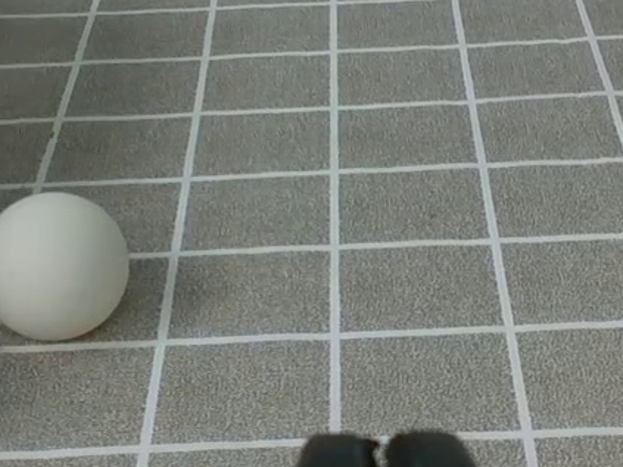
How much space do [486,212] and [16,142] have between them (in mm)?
165

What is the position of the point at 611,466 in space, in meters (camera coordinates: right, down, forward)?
(0.074, 0.057, 0.329)

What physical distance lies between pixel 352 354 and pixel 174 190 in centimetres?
10.0

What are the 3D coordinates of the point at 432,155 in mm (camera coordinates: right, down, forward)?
(40, -26, 443)

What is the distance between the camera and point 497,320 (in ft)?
1.229

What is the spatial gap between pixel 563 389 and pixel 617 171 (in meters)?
0.104

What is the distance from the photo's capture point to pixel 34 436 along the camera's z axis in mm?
349

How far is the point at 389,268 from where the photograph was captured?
1.298ft

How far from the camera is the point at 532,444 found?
33.6cm

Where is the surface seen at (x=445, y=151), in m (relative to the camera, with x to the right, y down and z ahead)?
(0.045, -0.028, 0.444)

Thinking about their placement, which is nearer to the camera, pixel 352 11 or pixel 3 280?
pixel 3 280

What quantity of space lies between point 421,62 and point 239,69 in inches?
2.67

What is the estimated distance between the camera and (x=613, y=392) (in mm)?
349

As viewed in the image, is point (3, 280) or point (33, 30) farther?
point (33, 30)

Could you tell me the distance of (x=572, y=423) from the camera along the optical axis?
0.341 metres

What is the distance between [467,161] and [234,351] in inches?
4.51

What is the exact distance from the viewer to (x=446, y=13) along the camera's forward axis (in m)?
0.521

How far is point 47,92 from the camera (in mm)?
487

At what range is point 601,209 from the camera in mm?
413

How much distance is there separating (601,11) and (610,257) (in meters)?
0.157
